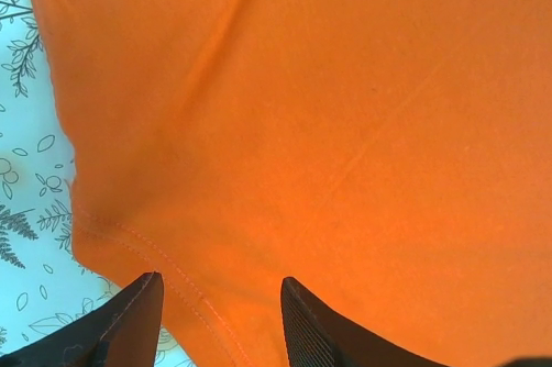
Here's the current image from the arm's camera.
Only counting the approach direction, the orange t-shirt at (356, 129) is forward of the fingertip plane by 0.091m.
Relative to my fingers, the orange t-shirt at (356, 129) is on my right.
